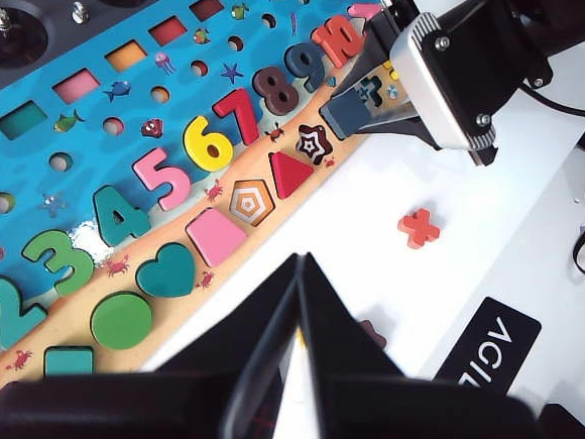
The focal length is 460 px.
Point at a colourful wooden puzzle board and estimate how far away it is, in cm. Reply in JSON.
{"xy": [248, 201], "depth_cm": 34.2}
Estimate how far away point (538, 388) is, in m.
0.41
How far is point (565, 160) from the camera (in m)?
0.53
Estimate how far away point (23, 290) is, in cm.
26.4
